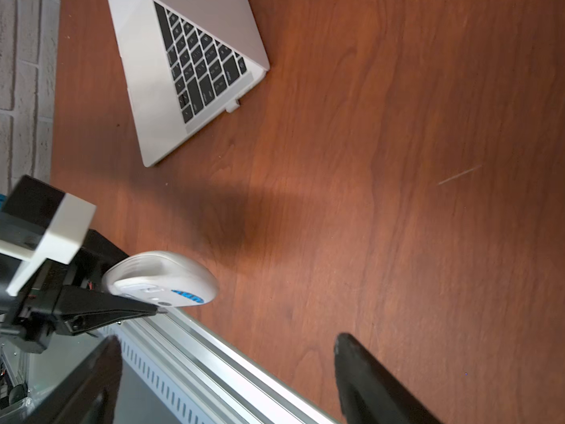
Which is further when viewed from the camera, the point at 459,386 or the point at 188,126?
the point at 188,126

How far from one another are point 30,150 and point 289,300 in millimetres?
715

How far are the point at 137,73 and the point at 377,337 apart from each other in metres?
0.42

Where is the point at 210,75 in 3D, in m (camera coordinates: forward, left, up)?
(0.293, 0.084, 0.146)

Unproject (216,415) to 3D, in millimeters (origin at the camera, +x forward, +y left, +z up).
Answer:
(315, 80, -221)

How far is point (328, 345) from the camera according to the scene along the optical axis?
0.823 ft

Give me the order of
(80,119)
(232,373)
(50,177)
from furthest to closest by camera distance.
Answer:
(50,177)
(80,119)
(232,373)

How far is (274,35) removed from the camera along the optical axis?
0.26 meters

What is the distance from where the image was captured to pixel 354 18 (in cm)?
22.8

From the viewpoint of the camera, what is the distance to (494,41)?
0.19 meters

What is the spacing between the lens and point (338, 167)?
0.24 metres

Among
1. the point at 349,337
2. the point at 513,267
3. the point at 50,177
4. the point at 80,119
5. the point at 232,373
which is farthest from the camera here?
the point at 50,177

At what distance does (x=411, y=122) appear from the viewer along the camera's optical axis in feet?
0.70

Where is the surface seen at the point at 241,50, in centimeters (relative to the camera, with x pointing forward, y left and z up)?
(22.9, 3.7, 13.3)

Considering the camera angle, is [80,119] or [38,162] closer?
[80,119]

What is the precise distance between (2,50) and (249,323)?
748mm

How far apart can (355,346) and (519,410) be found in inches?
6.85

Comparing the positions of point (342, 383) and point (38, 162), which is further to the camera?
point (38, 162)

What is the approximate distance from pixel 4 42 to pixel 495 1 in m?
0.82

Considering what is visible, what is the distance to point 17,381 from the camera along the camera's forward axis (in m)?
0.70

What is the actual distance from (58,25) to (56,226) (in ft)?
2.39

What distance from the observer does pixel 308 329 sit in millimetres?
258

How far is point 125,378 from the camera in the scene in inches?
16.01
